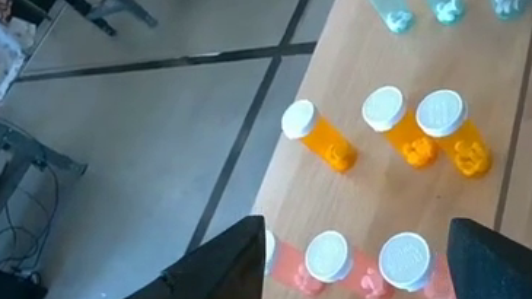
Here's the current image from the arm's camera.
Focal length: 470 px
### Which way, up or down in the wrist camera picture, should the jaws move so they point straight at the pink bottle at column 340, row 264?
down

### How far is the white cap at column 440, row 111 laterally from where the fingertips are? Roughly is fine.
5 cm to the right

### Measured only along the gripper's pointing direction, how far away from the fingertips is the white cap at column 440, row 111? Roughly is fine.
15 cm

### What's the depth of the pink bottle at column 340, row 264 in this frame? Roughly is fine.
25 cm

